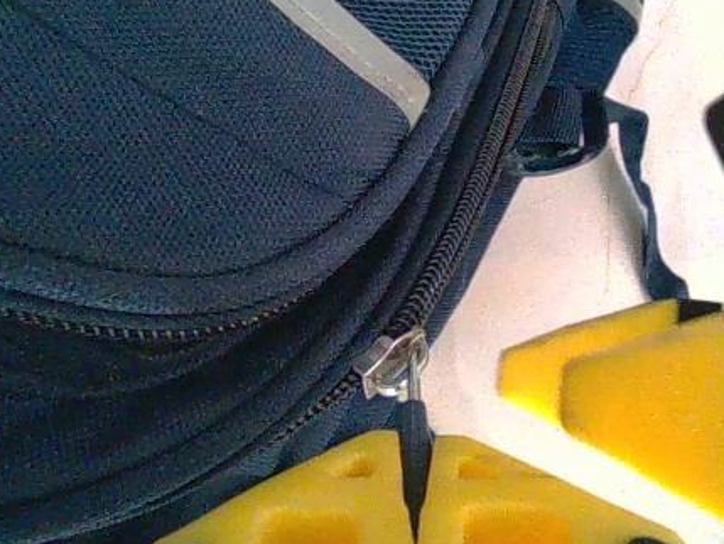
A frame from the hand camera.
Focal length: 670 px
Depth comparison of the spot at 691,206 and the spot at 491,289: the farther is the spot at 691,206.
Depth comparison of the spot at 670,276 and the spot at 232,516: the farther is the spot at 670,276.
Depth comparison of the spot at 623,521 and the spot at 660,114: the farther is the spot at 660,114.
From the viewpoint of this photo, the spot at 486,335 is 274 mm away.
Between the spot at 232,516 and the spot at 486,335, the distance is 212 mm.
